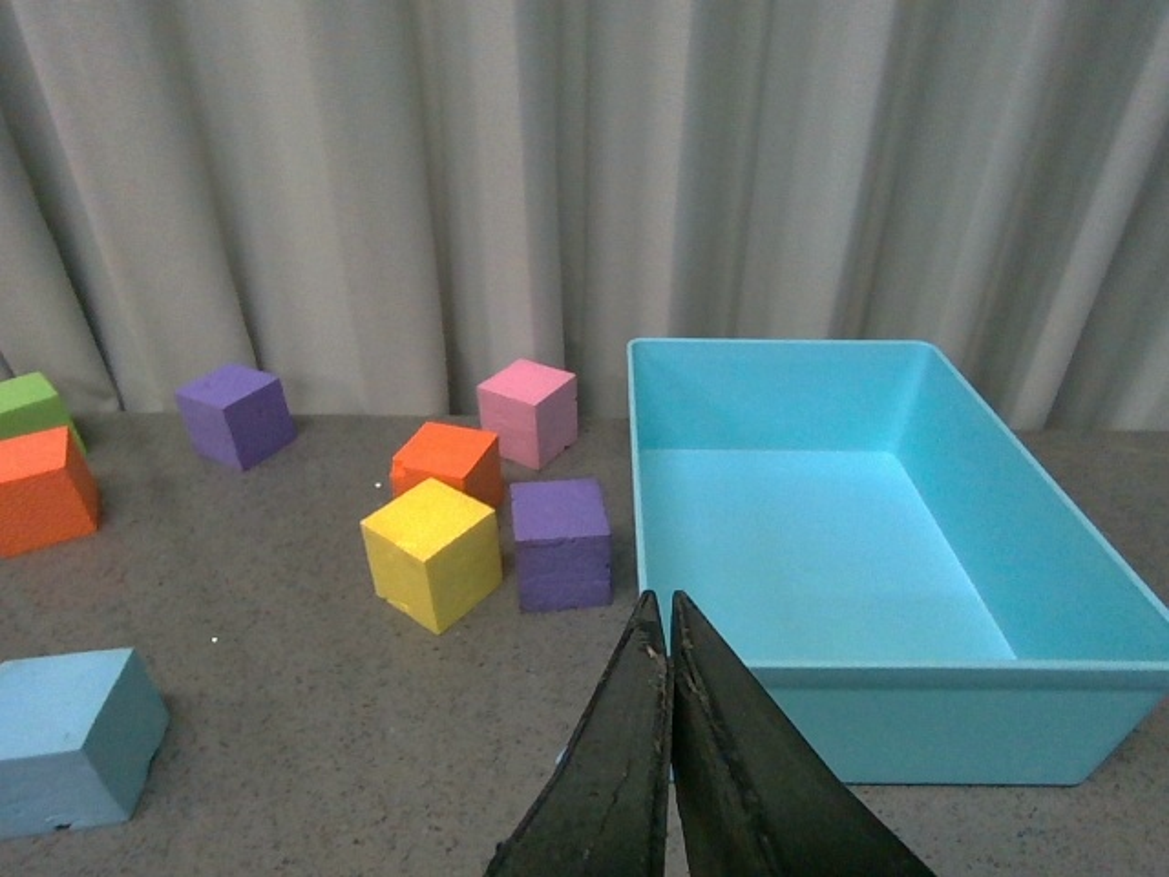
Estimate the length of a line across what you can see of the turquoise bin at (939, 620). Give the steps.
Physical size ≈ 38.2 cm
Edge pixels: (656, 340), (1096, 762)
Apparent size = √((1096 − 656)² + (762 − 340)²) = 610 px
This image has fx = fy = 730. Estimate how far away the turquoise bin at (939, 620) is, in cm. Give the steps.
Depth = focal length × physical size / apparent size = 730 × 38.2 / 610 = 45.7 cm
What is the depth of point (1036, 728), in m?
0.32
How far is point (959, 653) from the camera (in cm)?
43.0
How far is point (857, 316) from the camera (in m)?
0.66
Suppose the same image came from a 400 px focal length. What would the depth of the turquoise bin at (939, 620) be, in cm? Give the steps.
Depth = focal length × physical size / apparent size = 400 × 38.2 / 610 = 25.0 cm
